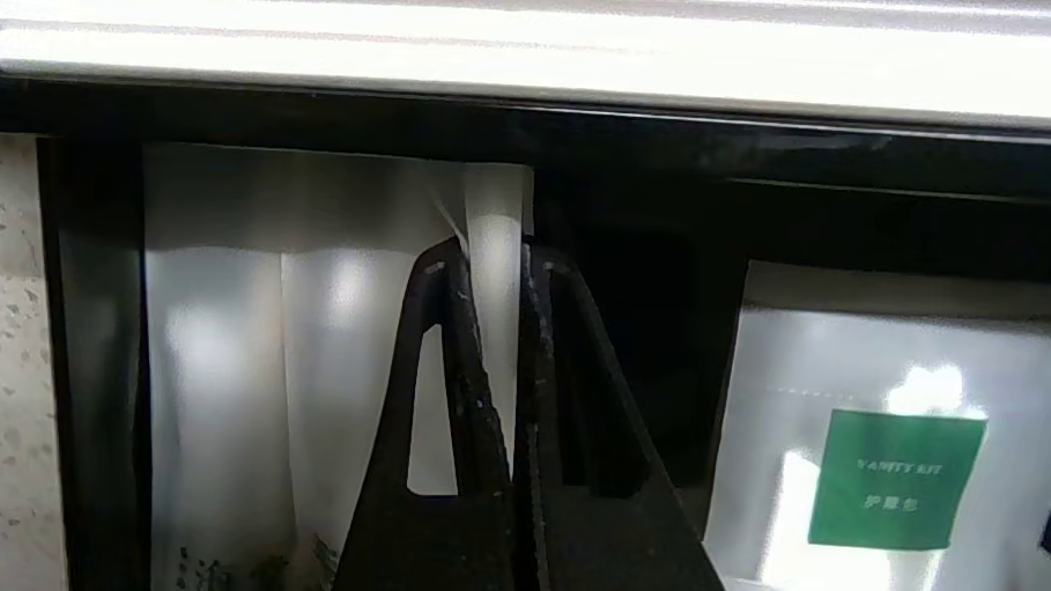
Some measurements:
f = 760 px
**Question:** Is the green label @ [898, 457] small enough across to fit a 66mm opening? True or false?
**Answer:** true

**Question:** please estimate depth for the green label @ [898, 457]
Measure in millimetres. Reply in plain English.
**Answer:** About 141mm.

